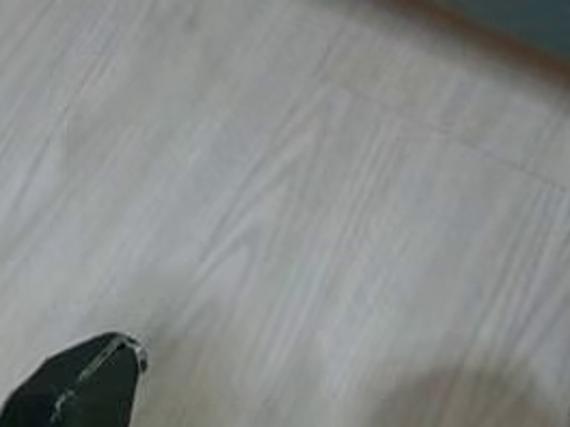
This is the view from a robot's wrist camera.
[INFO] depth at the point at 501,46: 59.9 cm
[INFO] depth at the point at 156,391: 53.2 cm
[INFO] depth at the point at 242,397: 52.6 cm
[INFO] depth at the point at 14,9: 65.7 cm
